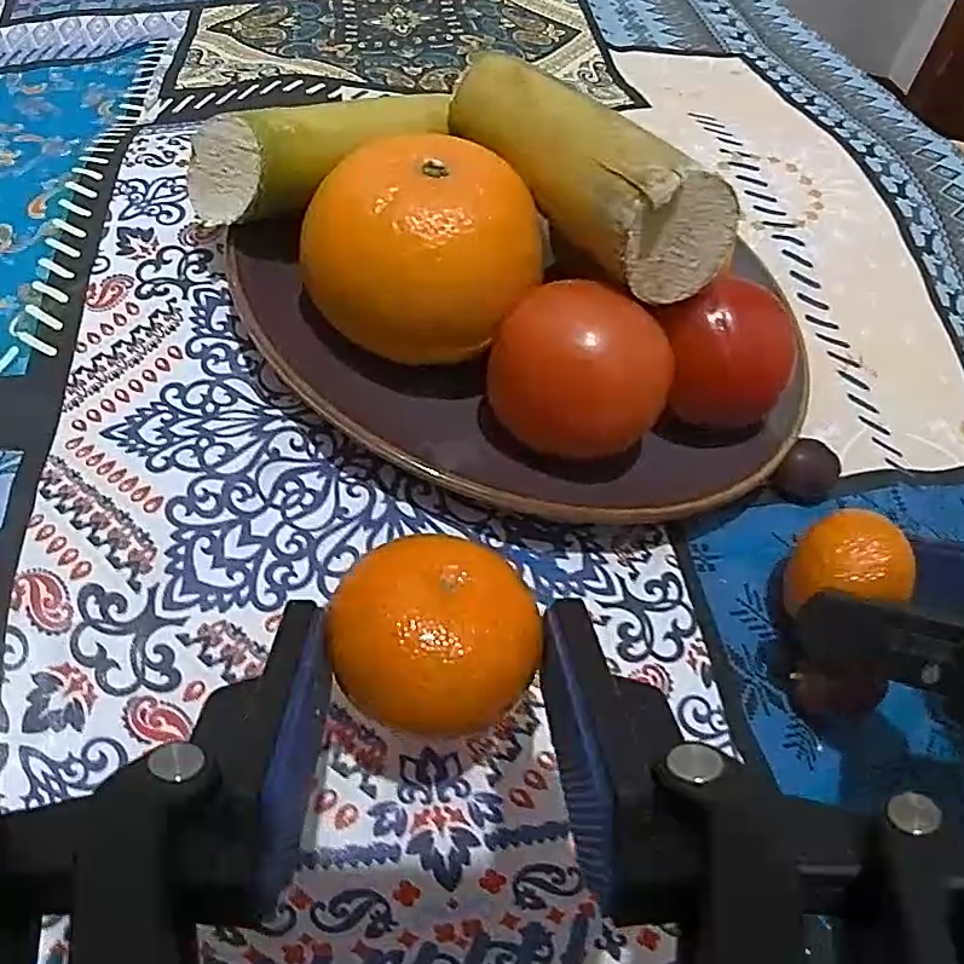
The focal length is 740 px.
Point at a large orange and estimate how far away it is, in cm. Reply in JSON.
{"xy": [421, 244], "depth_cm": 17.5}
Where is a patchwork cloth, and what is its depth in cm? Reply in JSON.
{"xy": [45, 561], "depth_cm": 15.1}
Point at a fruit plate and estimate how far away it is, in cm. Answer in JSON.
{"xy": [427, 420], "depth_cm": 19.4}
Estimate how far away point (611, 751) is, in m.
0.08
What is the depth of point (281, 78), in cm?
30.4
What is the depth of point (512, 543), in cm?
18.3
